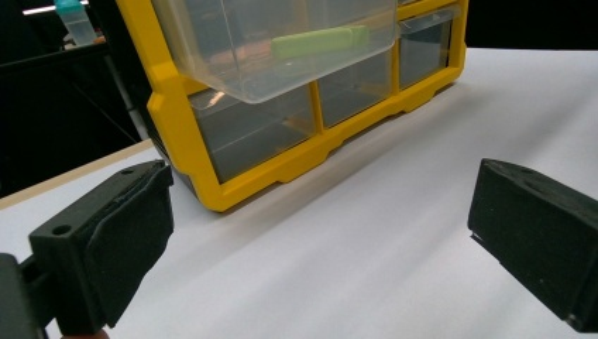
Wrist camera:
The surface at (x=303, y=165) or the surface at (x=347, y=264): which one is farther away from the camera?
surface at (x=303, y=165)

The surface at (x=358, y=319) or the surface at (x=98, y=117): which one is farther away from the camera?
surface at (x=98, y=117)

The surface at (x=474, y=271) or the surface at (x=257, y=174): which one is farther away from the camera?
surface at (x=257, y=174)

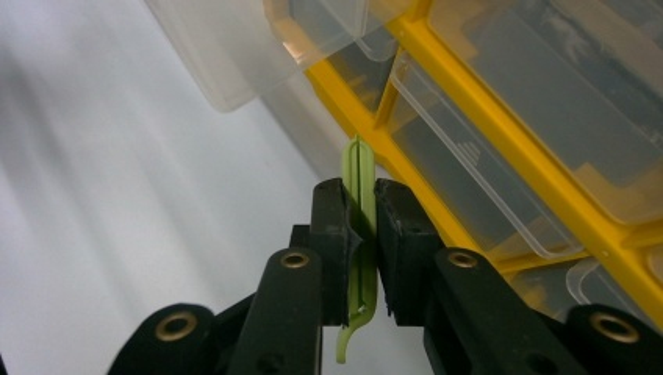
The surface at (x=110, y=110) or the surface at (x=447, y=194): which one is farther away from the camera?
surface at (x=110, y=110)

The surface at (x=604, y=19) or the surface at (x=35, y=246): which one is farther away from the camera?
surface at (x=35, y=246)

The surface at (x=466, y=211) or the surface at (x=487, y=105): which one is farther away from the camera?
surface at (x=466, y=211)

